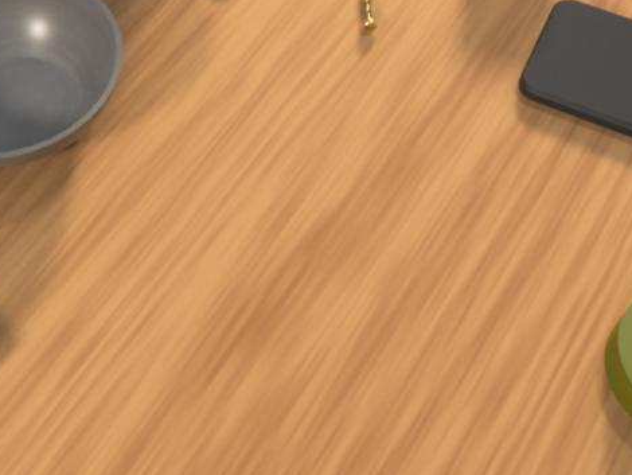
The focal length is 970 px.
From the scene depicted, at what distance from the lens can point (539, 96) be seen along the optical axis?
49.1 centimetres

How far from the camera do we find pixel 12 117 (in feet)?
1.548

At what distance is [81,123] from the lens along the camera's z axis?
16.90 inches

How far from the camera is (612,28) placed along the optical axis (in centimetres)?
51.4

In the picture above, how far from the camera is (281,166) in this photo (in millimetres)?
470

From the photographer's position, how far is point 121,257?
1.445 feet

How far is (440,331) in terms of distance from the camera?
0.431 metres
